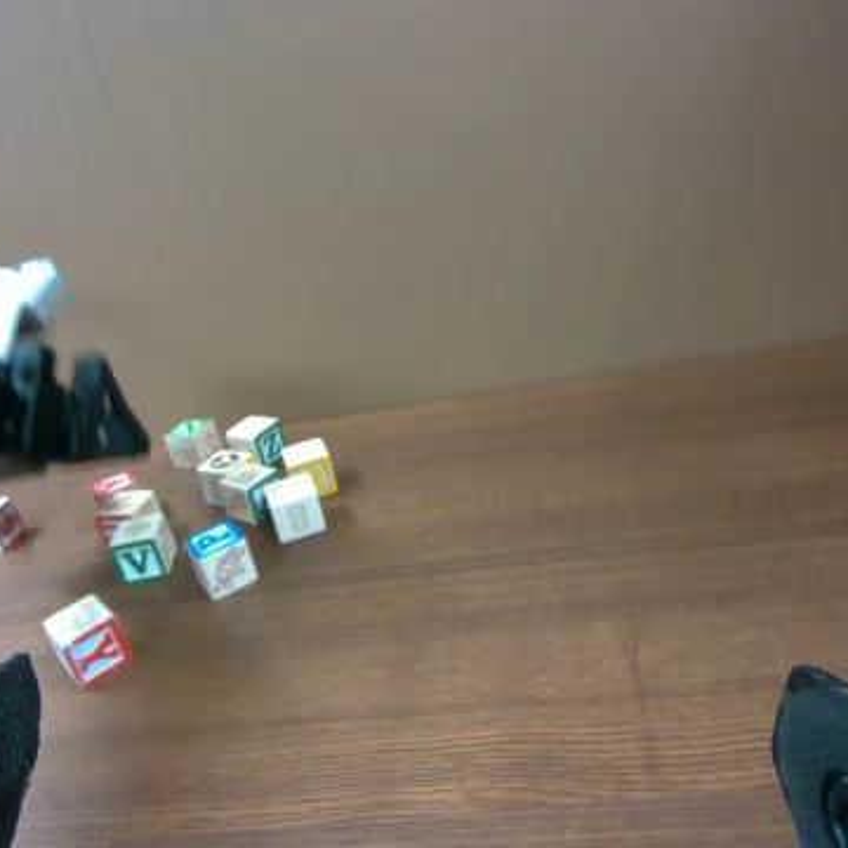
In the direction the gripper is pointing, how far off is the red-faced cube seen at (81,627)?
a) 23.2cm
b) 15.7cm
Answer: a) 23.2cm
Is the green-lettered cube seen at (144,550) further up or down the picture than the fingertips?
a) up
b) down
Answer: a) up
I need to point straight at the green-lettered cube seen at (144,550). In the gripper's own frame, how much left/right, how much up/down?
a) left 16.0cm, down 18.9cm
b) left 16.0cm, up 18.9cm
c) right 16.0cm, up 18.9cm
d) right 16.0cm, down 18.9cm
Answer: a) left 16.0cm, down 18.9cm
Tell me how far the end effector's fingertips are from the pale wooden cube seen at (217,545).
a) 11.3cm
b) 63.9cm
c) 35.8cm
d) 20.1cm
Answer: c) 35.8cm
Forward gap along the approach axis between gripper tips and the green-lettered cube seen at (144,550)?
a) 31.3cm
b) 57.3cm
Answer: a) 31.3cm
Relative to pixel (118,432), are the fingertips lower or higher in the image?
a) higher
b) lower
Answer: b) lower
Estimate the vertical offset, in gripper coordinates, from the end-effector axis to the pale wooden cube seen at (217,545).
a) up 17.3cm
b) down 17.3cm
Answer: b) down 17.3cm
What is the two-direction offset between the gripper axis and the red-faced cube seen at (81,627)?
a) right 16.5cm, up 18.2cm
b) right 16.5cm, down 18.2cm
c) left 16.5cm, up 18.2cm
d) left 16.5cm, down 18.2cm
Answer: d) left 16.5cm, down 18.2cm
